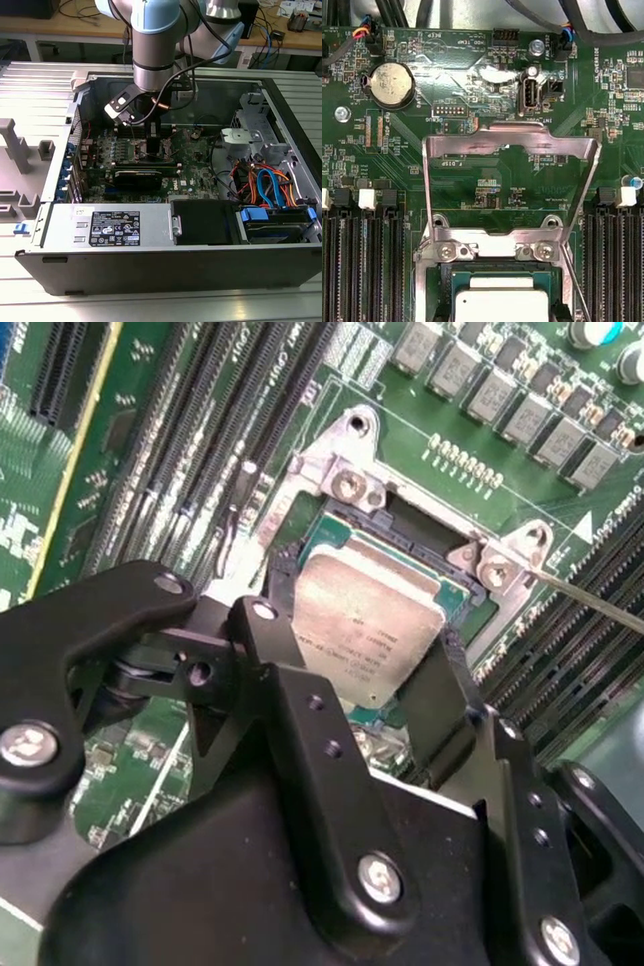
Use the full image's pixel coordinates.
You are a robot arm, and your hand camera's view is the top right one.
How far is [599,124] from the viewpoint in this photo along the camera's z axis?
166mm

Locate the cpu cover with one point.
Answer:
(511, 139)

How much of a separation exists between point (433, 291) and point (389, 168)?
63 mm

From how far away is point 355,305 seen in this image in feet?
0.490

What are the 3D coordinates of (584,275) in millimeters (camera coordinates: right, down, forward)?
(49, 55, 158)

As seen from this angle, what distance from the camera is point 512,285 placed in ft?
0.465

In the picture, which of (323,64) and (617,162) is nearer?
(323,64)

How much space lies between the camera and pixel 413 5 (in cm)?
18.2

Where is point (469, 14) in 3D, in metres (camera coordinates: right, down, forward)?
(-0.007, -0.079, 0.181)

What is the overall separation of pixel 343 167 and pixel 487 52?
0.296 ft

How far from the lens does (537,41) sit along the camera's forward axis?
0.166m

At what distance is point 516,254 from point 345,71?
0.395 ft

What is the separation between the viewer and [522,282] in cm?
14.4

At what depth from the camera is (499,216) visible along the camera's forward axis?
0.524 ft

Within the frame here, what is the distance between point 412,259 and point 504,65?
4.12 inches

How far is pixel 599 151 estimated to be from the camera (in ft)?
0.533
